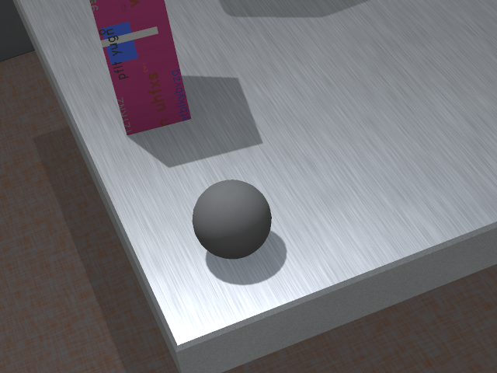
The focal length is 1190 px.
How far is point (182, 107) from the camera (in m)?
0.689
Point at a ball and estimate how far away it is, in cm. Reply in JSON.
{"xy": [231, 219], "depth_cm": 57.7}
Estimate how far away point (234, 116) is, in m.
0.692
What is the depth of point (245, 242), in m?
0.581
